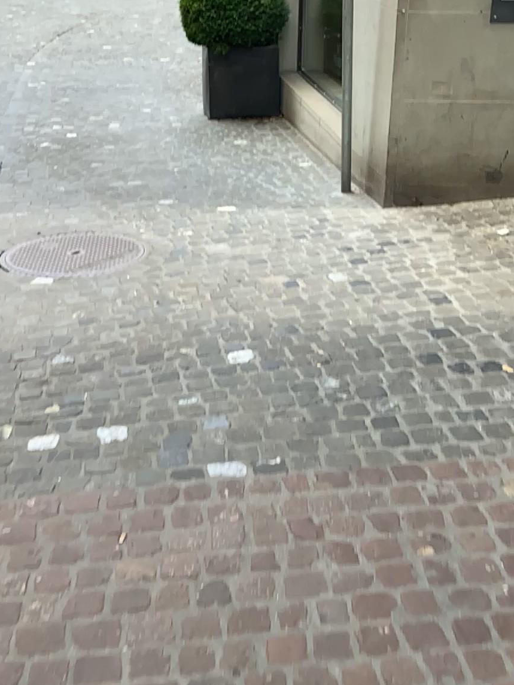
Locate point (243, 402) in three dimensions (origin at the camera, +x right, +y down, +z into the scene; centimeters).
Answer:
(-4, 20, 319)

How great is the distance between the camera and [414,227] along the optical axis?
15.9 feet

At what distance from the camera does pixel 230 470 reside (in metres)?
2.81

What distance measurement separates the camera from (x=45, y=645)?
7.07 feet

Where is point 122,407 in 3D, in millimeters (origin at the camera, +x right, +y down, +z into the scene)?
(-443, 212, 3183)

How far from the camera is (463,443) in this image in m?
2.88

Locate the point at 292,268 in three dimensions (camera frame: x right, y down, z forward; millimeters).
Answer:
(163, -338, 4341)

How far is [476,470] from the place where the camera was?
2.72 meters

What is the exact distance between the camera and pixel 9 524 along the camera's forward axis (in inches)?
102

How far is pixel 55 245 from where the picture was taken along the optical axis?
475cm

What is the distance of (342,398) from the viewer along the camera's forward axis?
3.19 metres

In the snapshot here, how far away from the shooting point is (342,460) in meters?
2.82

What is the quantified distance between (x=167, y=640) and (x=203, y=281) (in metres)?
2.28
